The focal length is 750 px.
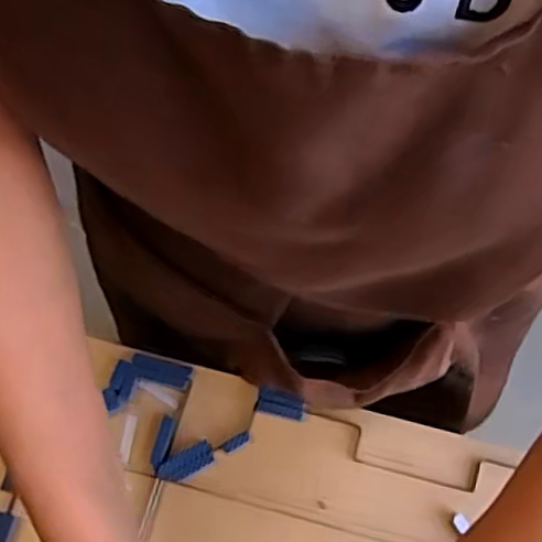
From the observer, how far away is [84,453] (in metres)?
0.356

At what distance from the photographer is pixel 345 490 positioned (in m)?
0.523

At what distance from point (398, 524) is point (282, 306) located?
188mm

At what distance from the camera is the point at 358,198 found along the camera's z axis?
0.269 metres

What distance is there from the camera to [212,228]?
12.65 inches

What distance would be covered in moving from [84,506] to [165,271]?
0.533 ft

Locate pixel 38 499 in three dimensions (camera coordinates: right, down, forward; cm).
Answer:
(-10.8, 10.6, 34.3)

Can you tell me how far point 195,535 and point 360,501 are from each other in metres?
0.120

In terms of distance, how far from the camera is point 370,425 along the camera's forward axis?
53.9 centimetres

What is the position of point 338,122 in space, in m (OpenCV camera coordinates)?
(0.020, -0.044, 0.231)

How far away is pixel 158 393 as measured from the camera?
1.830 ft

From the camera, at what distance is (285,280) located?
0.345 m

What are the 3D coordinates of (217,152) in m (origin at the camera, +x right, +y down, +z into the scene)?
(-0.018, -0.039, 0.258)

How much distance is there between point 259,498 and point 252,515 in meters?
0.013

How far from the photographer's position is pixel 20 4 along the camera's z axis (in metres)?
0.258

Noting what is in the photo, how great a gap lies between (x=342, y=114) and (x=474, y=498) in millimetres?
369

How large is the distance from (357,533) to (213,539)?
10.3 centimetres

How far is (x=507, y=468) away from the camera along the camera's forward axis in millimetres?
512
